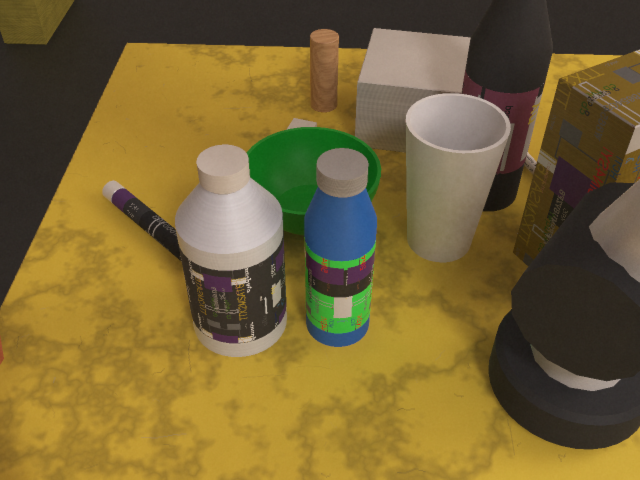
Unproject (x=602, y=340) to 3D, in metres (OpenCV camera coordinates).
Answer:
(0.149, 0.053, 0.383)

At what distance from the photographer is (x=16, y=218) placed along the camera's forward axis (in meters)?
1.700

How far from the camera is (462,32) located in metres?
2.354

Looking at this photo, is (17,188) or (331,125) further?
(17,188)

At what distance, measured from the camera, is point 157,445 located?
448 millimetres

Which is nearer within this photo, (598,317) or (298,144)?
(598,317)

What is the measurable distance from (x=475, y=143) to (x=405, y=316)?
14.0 cm

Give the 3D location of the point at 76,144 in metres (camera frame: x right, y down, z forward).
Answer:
(-0.642, -0.252, 1.909)

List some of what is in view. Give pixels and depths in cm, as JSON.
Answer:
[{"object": "marker", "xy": [143, 216], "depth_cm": 57.6}]

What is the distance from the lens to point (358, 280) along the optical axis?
0.460m

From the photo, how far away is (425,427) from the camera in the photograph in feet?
1.501

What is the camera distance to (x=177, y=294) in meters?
0.538

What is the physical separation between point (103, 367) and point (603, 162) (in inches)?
13.89

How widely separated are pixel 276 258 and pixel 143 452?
0.473 ft

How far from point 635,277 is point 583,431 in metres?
0.116

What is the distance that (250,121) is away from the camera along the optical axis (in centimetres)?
69.8

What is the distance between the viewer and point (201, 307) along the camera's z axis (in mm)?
470
